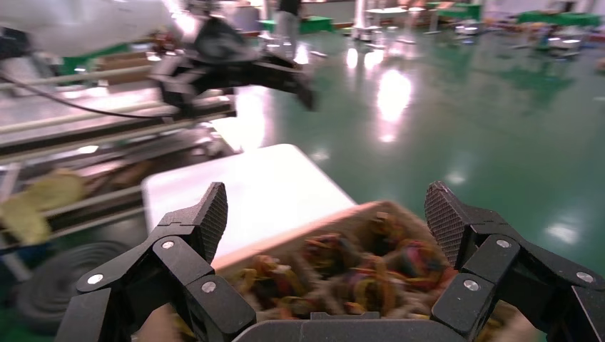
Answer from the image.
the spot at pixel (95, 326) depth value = 7.1 centimetres
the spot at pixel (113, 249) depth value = 102.1 centimetres
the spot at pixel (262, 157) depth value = 113.7 centimetres
